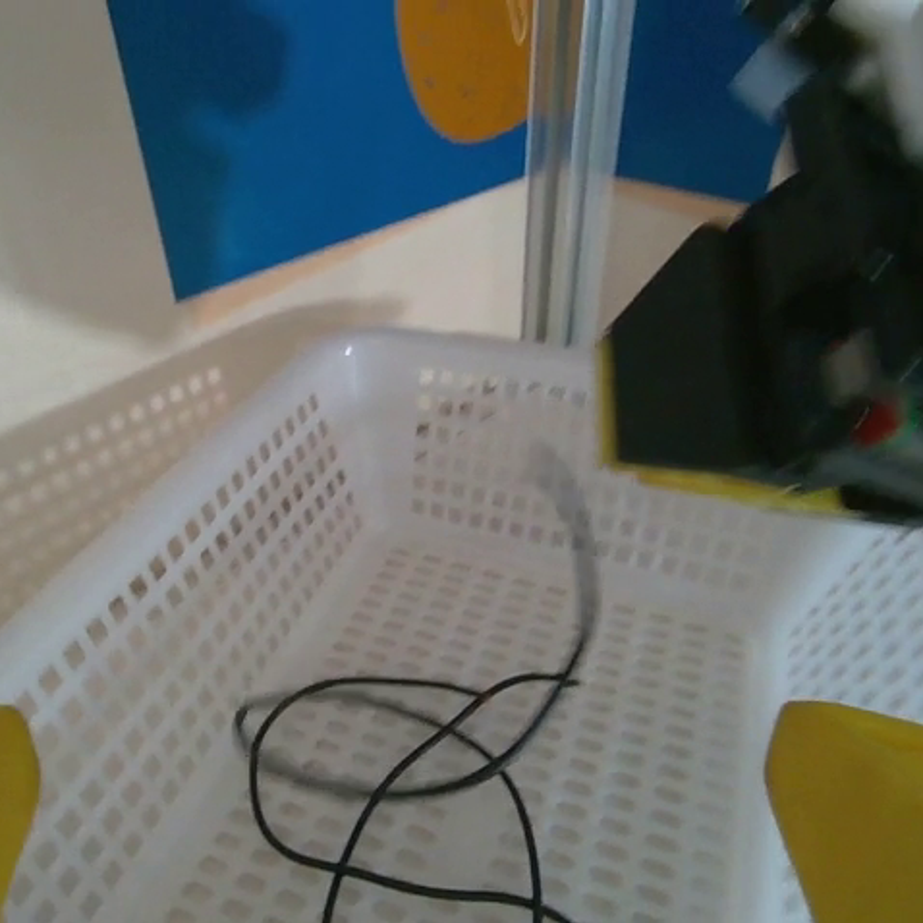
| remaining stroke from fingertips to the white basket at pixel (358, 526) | 10.3 inches. |
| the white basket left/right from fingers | Left 0.7 inches. |
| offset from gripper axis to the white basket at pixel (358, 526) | Left 0.7 inches, down 4.9 inches. |
